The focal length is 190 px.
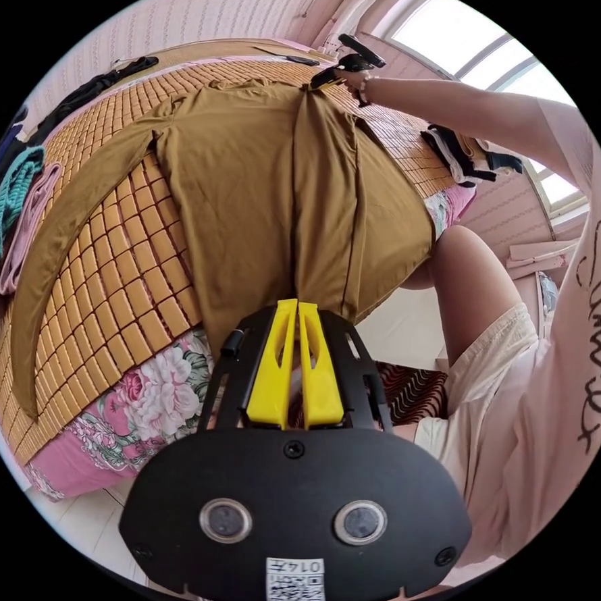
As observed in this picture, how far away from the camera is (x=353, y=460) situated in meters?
0.041

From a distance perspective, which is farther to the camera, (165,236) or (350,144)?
(350,144)

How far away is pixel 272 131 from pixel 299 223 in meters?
0.197

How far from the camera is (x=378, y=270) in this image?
0.834ft

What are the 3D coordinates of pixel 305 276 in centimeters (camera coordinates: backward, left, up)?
(-20.8, -0.6, 2.6)

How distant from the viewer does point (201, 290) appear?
0.170 m

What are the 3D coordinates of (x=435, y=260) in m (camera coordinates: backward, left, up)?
(-0.379, -0.322, 0.096)

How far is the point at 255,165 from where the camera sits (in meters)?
0.217

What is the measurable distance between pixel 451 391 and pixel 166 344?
1.387 feet

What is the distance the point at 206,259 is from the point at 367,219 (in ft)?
0.730

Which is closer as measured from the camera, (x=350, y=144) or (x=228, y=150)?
(x=228, y=150)

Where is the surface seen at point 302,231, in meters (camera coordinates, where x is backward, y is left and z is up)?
(-0.214, -0.003, 0.080)

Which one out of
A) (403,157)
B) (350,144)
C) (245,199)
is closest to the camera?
(245,199)

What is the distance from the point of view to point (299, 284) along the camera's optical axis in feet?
0.667

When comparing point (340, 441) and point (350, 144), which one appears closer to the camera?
point (340, 441)

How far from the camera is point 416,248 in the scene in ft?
0.992

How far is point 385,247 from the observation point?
10.27 inches

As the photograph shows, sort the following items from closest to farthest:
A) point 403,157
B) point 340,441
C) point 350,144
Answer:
point 340,441 → point 350,144 → point 403,157

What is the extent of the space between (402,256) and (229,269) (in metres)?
0.262

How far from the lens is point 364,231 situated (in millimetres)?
244

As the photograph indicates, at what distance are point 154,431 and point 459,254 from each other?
58.4 centimetres

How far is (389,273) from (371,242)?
57 mm

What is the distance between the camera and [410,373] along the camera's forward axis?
347 mm
